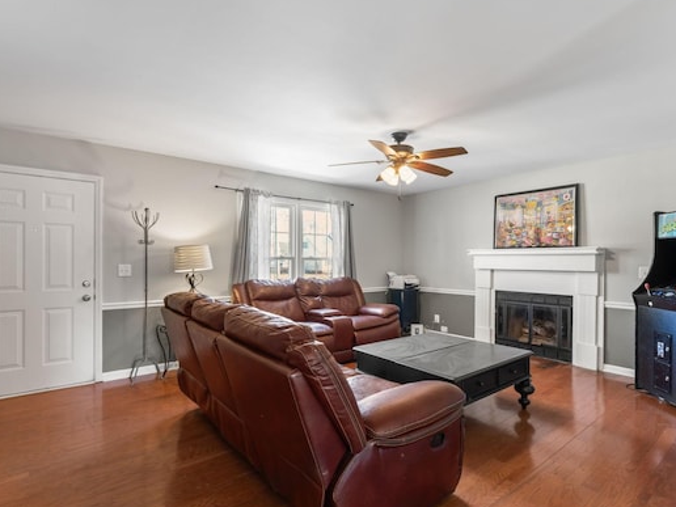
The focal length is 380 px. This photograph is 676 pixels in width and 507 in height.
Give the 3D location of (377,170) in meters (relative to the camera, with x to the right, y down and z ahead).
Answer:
(0.54, -1.08, 4.93)

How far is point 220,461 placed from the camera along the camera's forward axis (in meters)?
2.38

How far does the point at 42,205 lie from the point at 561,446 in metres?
4.88

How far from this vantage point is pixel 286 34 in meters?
2.07

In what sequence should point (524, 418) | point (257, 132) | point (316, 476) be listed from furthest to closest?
1. point (257, 132)
2. point (524, 418)
3. point (316, 476)

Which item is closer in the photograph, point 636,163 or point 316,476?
point 316,476

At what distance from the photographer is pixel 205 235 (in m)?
4.70

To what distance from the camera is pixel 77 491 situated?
2145mm

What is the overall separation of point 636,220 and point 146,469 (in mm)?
4944

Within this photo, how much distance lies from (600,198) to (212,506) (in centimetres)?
471

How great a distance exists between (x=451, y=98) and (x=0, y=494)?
368 centimetres

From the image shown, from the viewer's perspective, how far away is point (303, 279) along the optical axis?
5.13 m

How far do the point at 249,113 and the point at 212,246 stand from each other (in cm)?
209

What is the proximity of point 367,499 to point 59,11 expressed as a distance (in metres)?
2.71

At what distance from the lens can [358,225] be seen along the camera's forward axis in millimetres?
6097

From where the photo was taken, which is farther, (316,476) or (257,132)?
(257,132)

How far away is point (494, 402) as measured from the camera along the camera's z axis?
127 inches

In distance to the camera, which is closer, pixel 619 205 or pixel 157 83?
pixel 157 83

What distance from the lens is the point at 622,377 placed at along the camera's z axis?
3.78 m

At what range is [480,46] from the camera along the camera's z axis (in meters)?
2.09

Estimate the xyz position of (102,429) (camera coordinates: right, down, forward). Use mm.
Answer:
(-1741, 1312, 2917)

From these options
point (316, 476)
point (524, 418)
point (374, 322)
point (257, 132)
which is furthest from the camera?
point (374, 322)

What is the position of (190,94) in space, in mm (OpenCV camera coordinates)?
(-1066, -1159, 2858)
